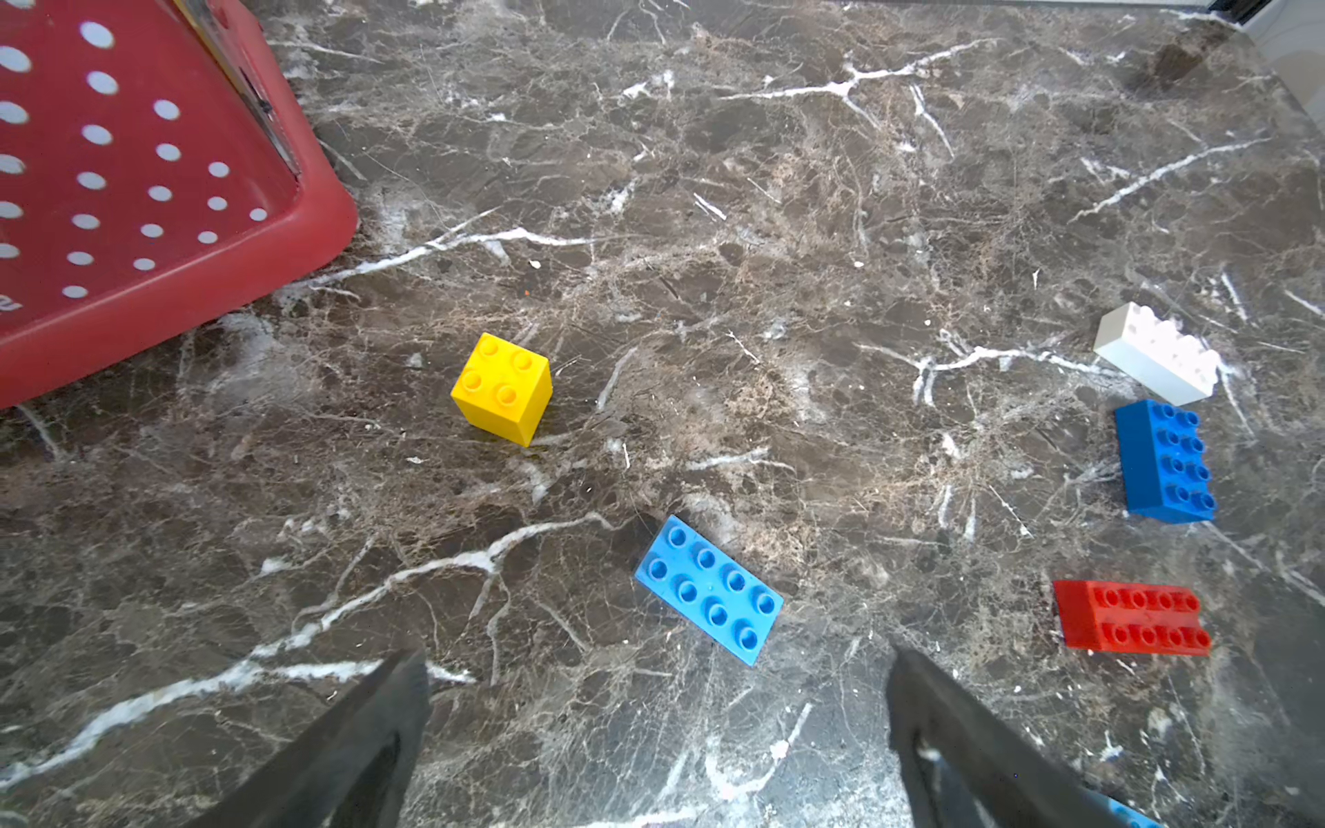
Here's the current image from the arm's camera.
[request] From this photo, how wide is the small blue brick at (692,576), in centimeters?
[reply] about 3.1 centimeters
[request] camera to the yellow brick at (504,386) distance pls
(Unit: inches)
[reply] about 7.9 inches
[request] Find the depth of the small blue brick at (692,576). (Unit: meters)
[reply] about 0.210 meters
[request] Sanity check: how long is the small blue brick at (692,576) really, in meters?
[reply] about 0.064 meters
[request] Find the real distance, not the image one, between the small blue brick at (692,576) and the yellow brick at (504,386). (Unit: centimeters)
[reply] about 11.5 centimeters
